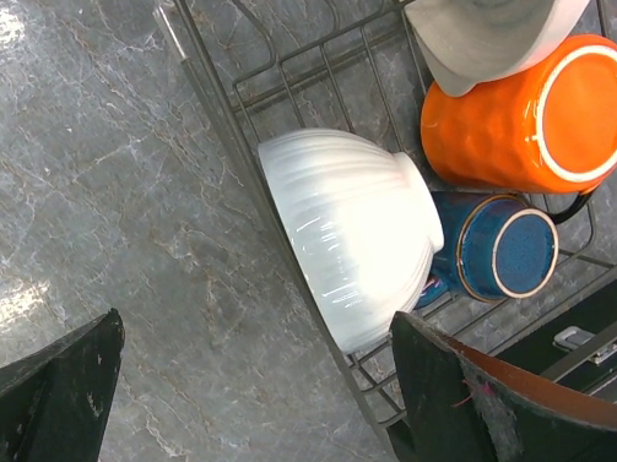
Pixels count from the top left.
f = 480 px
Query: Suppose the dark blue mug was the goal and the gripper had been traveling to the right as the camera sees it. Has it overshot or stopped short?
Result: stopped short
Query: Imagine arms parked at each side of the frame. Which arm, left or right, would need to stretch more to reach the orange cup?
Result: left
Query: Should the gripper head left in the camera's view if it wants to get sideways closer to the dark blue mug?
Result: no
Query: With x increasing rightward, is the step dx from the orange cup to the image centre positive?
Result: no
